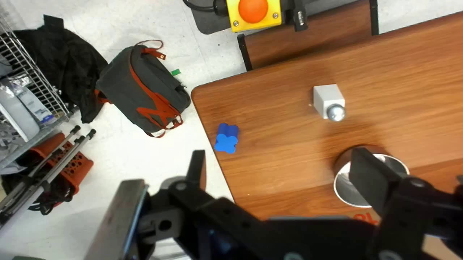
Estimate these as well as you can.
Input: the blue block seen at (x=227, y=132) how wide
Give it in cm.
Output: 3.5 cm
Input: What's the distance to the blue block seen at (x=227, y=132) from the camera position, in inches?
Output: 17.9 in
